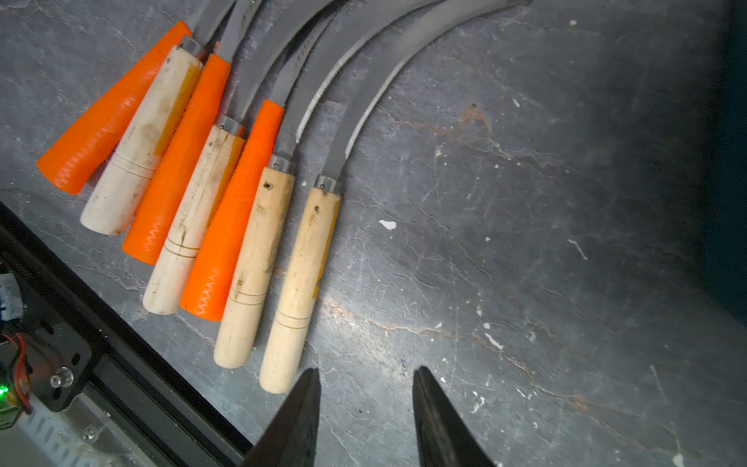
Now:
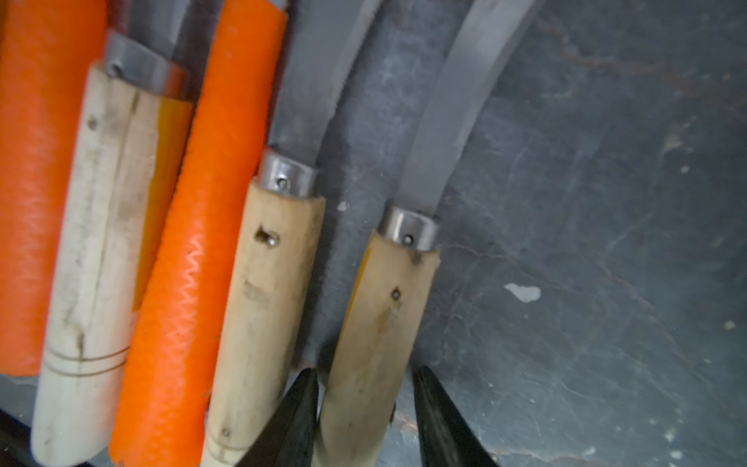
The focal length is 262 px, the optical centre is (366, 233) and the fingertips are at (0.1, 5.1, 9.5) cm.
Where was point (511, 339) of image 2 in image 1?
[386, 251]
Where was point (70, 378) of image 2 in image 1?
[174, 255]
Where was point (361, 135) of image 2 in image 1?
[312, 153]
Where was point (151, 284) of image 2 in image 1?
[217, 213]
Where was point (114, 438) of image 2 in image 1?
[184, 295]
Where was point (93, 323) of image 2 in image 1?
[190, 227]
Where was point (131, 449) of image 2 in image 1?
[191, 299]
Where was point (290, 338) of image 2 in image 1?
[274, 237]
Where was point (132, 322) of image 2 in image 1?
[204, 234]
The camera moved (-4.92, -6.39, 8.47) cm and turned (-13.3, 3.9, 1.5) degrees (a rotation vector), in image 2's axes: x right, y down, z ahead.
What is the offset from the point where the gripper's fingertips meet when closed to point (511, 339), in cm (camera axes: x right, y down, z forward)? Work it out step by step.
Match in image 1: (386, 251)
Lens distortion: small
Corrected for the turn = (386, 251) rotated by (13.3, -3.9, -1.5) degrees = (368, 189)
Parallax in y = 189 − 339 = -150 px
Pixels from centre = 189 − 233 = -44 px
Depth = (focal length × move down − pixels from centre × move ahead) ÷ parallax = (262 × (-6.39) − (-44) × 8.47) ÷ (-150) = (-1674.18 − (-372.68)) ÷ (-150) = -1301.5 ÷ (-150) = 8.7 cm
Right of the camera ≈ 4.8 cm
Down from the camera ≈ 3.3 cm
Offset = (right, down, depth) − fingertips = (4.8, 3.3, 8.7) − (0.1, 5.1, 9.5) = (4.7, -1.8, -0.8) cm
Between the fingers? no
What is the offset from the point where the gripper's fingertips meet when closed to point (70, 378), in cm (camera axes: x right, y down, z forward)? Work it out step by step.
Match in image 1: (174, 255)
Lens distortion: small
Corrected for the turn = (174, 255) rotated by (13.3, -3.9, -1.5) degrees = (144, 199)
Parallax in y = 199 − 378 = -179 px
Pixels from centre = 199 − 233 = -34 px
Depth = (focal length × move down − pixels from centre × move ahead) ÷ parallax = (262 × (-6.39) − (-34) × 8.47) ÷ (-179) = (-1674.18 − (-287.98)) ÷ (-179) = -1386.2 ÷ (-179) = 7.7 cm
Right of the camera ≈ -8.8 cm
Down from the camera ≈ 4.0 cm
Offset = (right, down, depth) − fingertips = (-8.8, 4.0, 7.7) − (0.1, 5.1, 9.5) = (-8.9, -1.1, -1.8) cm
Between the fingers? no
